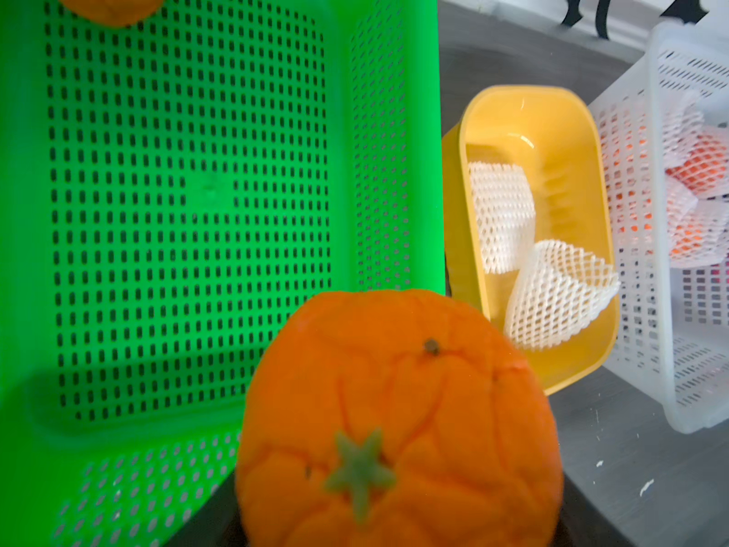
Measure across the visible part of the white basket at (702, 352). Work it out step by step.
Real size ≈ 35.3 cm
Edges: (680, 25), (705, 426)
Apparent size = √((705 − 680)² + (426 − 25)²) = 402 px
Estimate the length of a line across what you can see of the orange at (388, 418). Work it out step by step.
Real size ≈ 6.2 cm
Edges: (244, 418), (552, 418)
Apparent size = 552 − 244 = 308 px
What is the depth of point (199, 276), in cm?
21.2
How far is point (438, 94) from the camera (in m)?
0.179
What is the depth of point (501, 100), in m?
0.258
